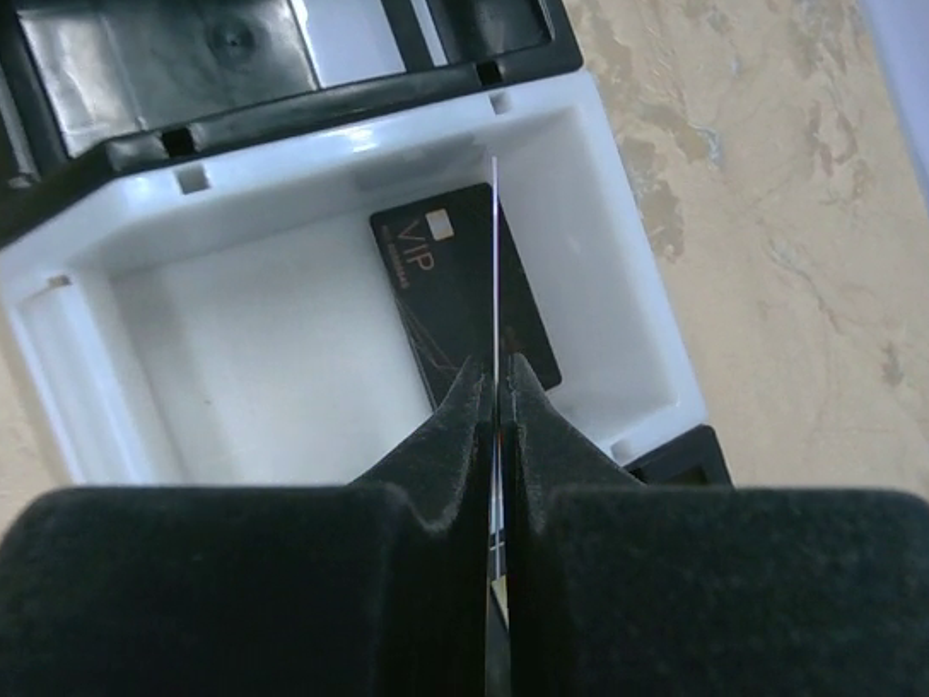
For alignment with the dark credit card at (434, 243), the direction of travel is left.
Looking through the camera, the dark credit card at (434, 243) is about 26 centimeters away.
